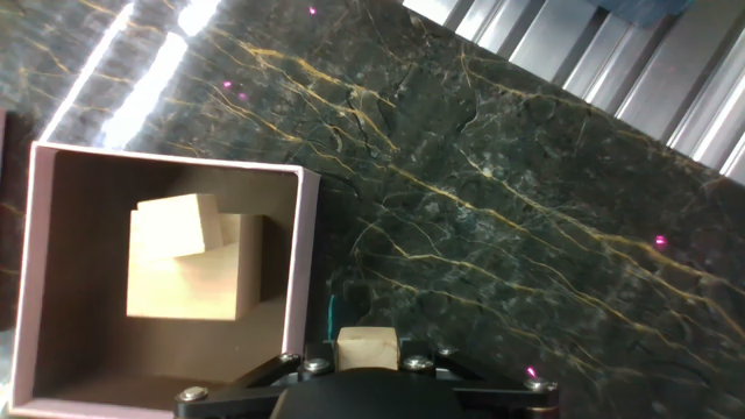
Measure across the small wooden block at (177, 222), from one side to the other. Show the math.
Real size: about 3.0 cm
Edges: (173, 196), (182, 255)
Size in pixels = sqrt((182 - 173)^2 + (255 - 196)^2) = 60 px
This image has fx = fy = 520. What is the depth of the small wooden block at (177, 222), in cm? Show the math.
Distance from the camera = focal length * real size / size in pixels = 520 * 3.0 / 60 = 26.0 cm
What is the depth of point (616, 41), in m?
0.35
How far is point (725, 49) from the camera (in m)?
0.34
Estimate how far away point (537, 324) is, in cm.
34.5
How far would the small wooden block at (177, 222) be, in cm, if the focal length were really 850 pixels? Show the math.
Distance from the camera = focal length * real size / size in pixels = 850 * 3.0 / 60 = 42.5 cm
